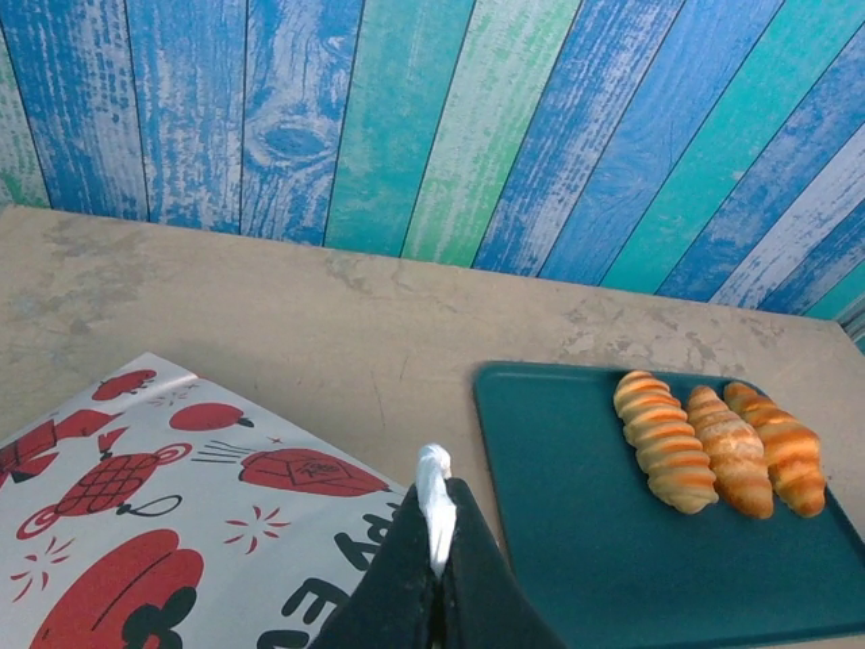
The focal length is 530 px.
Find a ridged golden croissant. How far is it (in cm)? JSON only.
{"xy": [731, 442], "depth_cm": 50.8}
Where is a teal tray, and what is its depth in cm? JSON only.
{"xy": [619, 571], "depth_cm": 43.4}
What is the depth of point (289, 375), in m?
0.480
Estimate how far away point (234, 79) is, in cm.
48.6
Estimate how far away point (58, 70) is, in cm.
46.1
